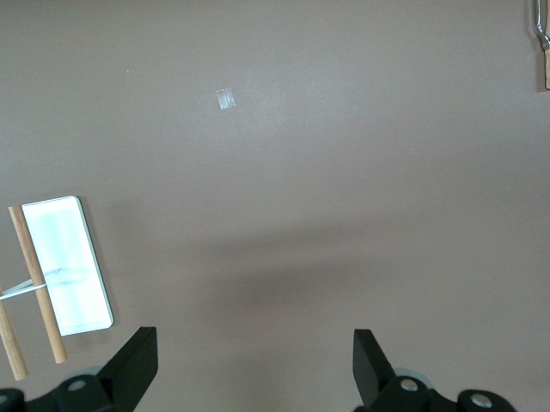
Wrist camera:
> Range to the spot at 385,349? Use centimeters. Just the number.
60.5
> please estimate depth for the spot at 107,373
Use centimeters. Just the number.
11.4
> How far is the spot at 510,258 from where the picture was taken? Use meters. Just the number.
0.578
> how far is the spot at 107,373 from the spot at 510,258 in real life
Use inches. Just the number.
25.9
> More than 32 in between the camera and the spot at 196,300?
nope
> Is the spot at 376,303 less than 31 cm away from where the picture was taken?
nope
